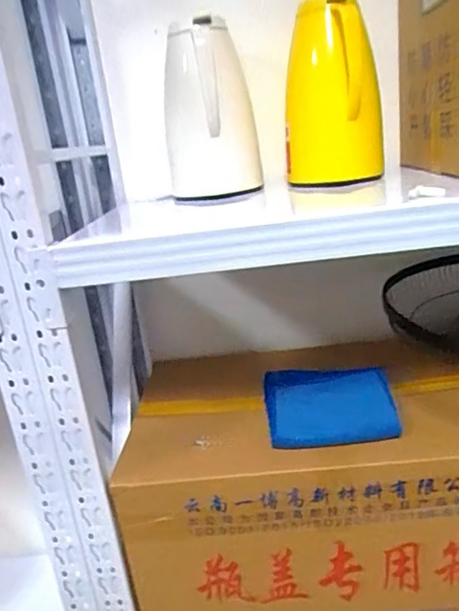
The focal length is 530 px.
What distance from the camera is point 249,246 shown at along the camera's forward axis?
59.6 cm

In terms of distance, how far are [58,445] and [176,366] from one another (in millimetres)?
432

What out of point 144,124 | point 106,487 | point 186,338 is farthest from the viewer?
point 186,338

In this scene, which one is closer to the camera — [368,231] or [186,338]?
[368,231]

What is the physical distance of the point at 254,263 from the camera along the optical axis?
1.970ft

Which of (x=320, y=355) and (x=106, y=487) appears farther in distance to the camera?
(x=320, y=355)

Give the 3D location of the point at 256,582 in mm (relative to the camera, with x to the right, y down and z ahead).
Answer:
(39, 397, 753)

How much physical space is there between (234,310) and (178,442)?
15.49 inches

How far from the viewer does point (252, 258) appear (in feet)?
1.96

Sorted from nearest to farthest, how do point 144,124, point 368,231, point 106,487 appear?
point 368,231, point 106,487, point 144,124

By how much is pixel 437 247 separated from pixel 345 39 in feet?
1.25

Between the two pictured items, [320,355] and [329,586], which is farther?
[320,355]

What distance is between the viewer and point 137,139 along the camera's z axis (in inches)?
37.65

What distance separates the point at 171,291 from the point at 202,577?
0.58 meters

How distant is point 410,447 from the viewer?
2.335ft

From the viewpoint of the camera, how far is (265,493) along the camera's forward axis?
70.3cm

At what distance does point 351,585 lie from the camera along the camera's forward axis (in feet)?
2.44

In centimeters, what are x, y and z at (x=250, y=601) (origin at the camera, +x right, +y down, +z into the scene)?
(3.1, 43.2, 76.6)

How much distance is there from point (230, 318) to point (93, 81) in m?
0.54

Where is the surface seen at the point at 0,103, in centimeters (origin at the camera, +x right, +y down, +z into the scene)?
(-25.0, -22.1, 57.4)

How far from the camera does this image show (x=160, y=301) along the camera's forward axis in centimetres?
119.9

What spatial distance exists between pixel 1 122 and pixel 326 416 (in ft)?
1.88

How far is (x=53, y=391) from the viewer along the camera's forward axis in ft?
2.22
